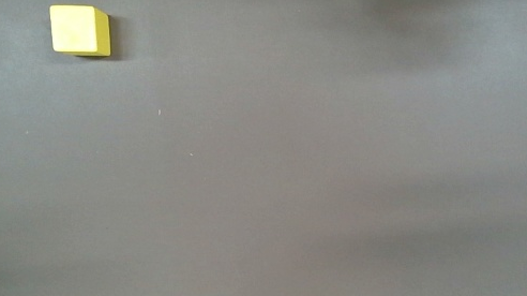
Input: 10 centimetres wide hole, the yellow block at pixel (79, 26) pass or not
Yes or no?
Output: Yes
